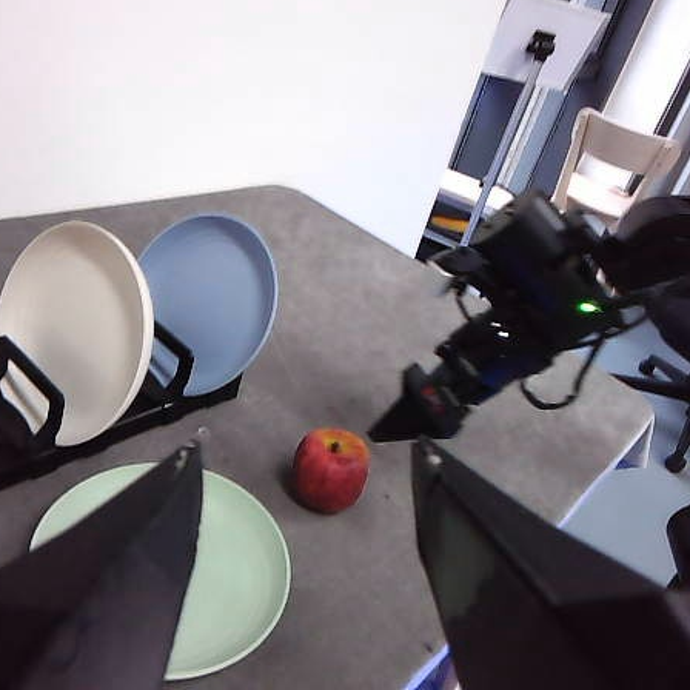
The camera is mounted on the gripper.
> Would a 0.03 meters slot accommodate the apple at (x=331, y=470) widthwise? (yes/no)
No
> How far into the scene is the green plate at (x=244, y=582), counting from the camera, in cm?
56.8
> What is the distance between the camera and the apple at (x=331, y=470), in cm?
62.7
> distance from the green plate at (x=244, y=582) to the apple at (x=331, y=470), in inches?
4.8
